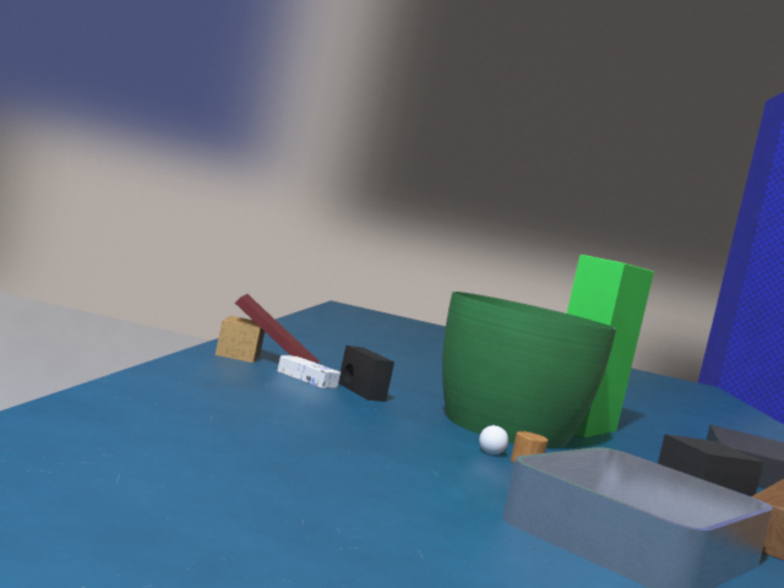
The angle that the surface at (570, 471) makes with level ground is 90°.
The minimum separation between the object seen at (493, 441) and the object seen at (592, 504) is 95 millimetres.
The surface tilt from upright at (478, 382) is 12°.
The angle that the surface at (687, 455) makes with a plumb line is 0°.
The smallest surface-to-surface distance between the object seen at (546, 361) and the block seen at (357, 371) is 49 millimetres.
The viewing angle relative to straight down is 86°.
